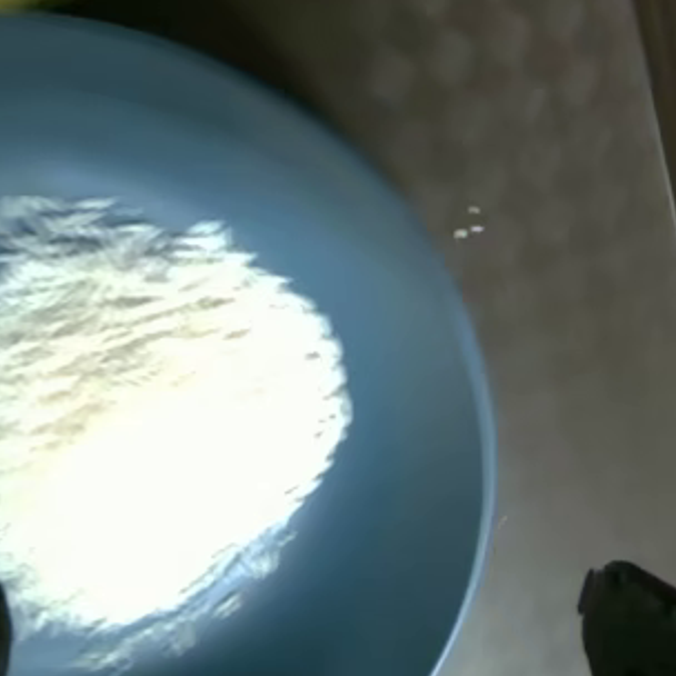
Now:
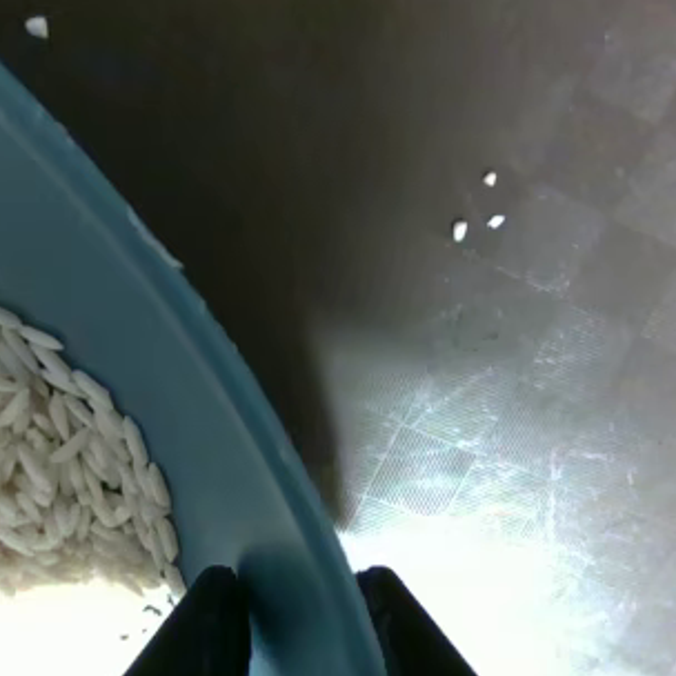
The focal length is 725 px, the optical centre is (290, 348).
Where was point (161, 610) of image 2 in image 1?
[306, 422]
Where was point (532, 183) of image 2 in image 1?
[480, 204]
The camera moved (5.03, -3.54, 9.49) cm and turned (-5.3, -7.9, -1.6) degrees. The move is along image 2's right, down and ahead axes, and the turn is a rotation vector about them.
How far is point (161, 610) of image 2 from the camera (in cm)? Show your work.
Same point in image 1: (306, 422)
Lens distortion: small
Without the rotation = (306, 422) rotated by (5.3, 7.9, 1.6) degrees = (406, 357)
Parallax in y = 357 - 610 = -253 px
Pixels from centre = 357 - 348 = 9 px
Depth = (focal length × move down - pixels from centre × move ahead) / parallax = (725 × (-3.54) - 9 × 9.49) / (-253) = (-2566.5 - 85.41) / (-253) = -2651.91 / (-253) = 10.5 cm
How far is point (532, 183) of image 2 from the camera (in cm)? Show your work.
Same point in image 1: (480, 204)
Lens distortion: small
Without the rotation = (480, 204) rotated by (5.3, 7.9, 1.6) degrees = (603, 131)
Parallax in x = 603 - 532 = 71 px
Pixels from centre = 603 - 290 = 313 px
Depth = (focal length × move right - pixels from centre × move ahead) / parallax = (725 × 5.03 - 313 × 9.49) / 71 = (3646.75 - 2970.37) / 71 = 676.38 / 71 = 9.5 cm
